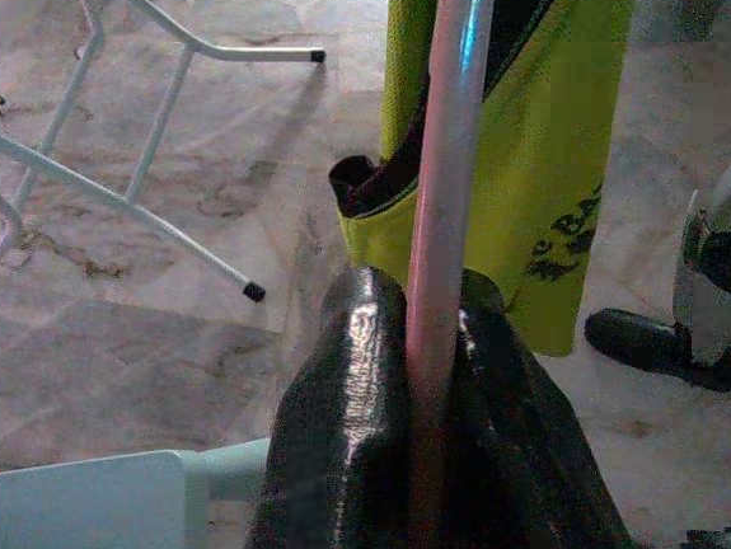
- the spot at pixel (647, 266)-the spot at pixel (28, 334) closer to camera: spot at pixel (647, 266)
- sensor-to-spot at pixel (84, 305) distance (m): 0.92
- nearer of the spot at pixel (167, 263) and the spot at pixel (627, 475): spot at pixel (627, 475)
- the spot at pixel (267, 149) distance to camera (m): 0.96
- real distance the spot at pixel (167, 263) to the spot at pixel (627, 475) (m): 0.78
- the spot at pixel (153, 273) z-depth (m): 0.91
